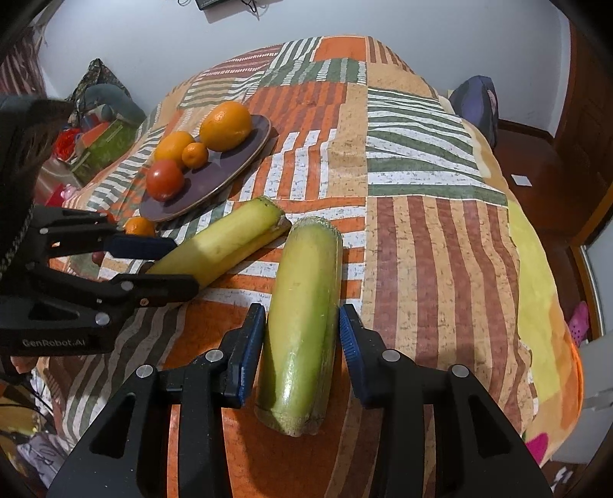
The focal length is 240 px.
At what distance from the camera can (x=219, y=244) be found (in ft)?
0.479

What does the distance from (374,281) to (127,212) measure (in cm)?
33.4

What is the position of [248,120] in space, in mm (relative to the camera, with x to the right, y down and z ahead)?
(-60, -156, 241)

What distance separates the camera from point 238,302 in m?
0.148

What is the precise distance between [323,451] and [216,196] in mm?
218

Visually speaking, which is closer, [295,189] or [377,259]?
[377,259]

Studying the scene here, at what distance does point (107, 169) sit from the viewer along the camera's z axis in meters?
0.419

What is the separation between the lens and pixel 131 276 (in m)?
0.102

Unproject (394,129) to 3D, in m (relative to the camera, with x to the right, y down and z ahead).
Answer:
(0.094, -0.124, 0.199)

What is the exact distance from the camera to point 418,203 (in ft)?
0.523

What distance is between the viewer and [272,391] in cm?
8.7

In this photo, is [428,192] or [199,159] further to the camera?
[199,159]

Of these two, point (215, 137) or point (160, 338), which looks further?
point (215, 137)

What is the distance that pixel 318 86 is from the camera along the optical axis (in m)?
0.321

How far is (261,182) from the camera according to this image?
0.676 feet

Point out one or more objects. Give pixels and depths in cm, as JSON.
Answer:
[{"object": "bed", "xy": [440, 238], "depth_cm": 13.9}]

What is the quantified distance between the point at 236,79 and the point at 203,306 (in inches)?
20.55

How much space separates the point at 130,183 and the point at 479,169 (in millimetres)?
502
